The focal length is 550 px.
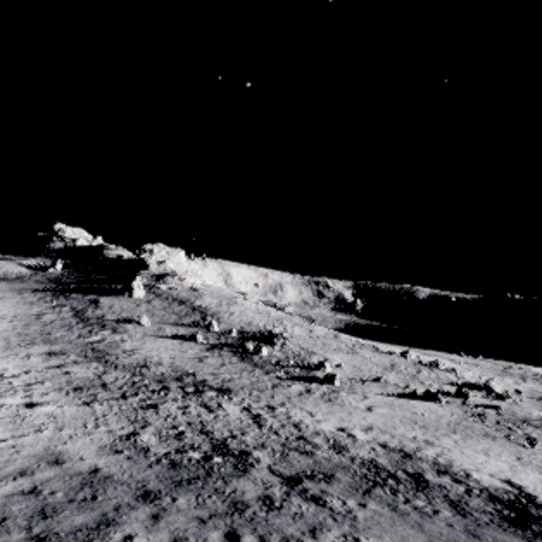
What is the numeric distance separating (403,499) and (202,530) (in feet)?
25.9

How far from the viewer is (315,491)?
1747cm

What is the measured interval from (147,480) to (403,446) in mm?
15226

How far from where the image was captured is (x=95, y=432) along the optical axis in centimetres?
2084

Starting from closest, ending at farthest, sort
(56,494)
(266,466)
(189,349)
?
(56,494), (266,466), (189,349)

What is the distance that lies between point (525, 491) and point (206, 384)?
65.4 feet

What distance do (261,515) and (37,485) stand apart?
5880 millimetres

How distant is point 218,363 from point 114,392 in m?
19.4

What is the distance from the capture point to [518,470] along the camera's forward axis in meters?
25.7

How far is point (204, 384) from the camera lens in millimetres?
36578

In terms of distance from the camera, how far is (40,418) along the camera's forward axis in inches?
840

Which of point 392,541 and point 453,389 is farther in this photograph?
point 453,389

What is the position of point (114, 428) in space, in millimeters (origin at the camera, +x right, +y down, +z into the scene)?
(-6505, 6560, 21915)

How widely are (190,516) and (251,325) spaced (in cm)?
5917

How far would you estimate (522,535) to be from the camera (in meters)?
15.9

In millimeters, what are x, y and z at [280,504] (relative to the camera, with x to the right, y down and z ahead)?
(114, 6367, 15281)

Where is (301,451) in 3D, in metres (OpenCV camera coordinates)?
(1.00, 7.43, 23.19)

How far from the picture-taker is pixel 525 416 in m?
44.7

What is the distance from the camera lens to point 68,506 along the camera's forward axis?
1256 centimetres

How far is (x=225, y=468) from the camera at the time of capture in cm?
1878

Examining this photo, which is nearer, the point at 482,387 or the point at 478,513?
the point at 478,513

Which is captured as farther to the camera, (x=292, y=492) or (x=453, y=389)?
(x=453, y=389)

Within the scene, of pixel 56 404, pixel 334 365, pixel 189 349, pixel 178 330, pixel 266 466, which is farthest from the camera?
pixel 178 330
